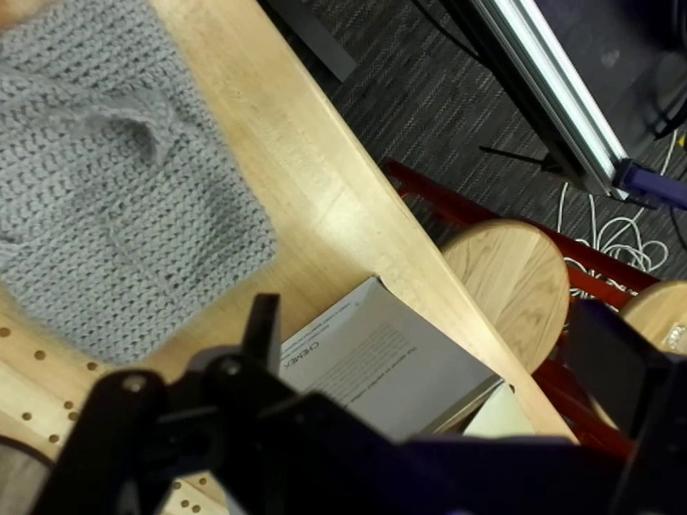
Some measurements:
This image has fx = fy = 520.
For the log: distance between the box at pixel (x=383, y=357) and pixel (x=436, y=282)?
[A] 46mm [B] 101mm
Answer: B
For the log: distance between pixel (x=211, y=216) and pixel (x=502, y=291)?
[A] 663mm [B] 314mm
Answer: A
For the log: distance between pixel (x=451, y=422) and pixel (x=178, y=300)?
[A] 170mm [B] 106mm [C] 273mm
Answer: A
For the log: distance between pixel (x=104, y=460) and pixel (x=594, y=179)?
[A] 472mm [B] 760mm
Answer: A
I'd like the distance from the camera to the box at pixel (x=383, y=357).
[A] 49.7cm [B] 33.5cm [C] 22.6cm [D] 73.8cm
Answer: B
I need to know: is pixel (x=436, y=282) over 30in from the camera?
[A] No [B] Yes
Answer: A
